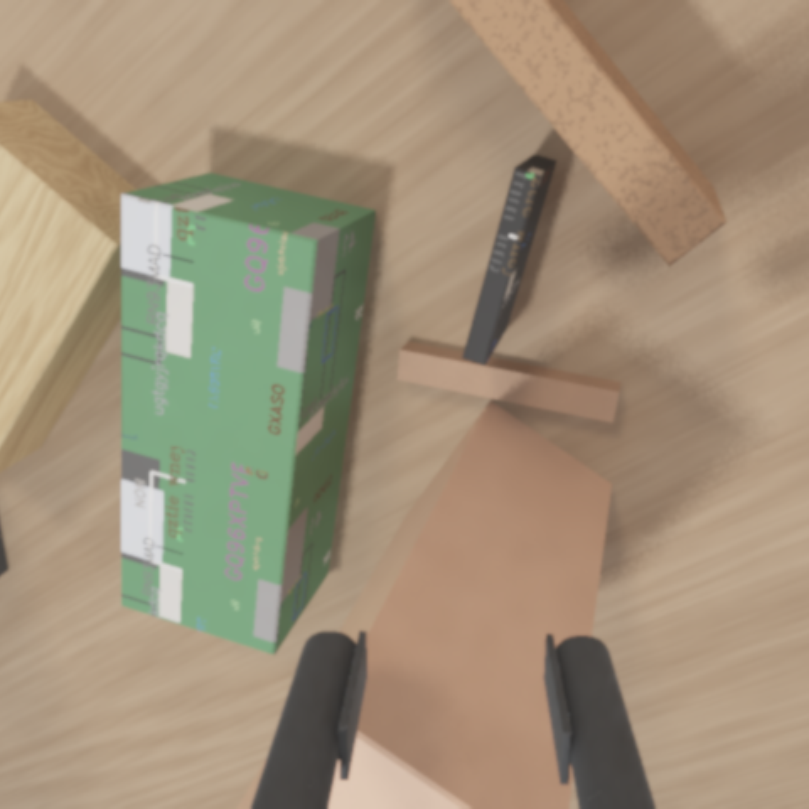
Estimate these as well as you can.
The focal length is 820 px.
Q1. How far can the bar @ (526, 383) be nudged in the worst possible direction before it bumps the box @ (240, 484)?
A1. ~19 millimetres

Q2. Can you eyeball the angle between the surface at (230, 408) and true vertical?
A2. ~90°

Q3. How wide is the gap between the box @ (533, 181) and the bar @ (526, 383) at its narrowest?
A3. ~12 millimetres

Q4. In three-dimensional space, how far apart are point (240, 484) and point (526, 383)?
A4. ~107 millimetres

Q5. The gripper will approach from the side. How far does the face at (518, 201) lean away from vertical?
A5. ~89°

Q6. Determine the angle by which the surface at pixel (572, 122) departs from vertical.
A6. ~90°

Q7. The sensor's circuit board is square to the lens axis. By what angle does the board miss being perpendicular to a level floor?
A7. ~62°

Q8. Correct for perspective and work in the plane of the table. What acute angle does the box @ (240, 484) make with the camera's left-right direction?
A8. ~81°

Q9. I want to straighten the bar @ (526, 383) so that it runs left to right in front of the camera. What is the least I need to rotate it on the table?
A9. ~5°

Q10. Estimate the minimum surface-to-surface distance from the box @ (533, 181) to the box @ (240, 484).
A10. ~47 millimetres

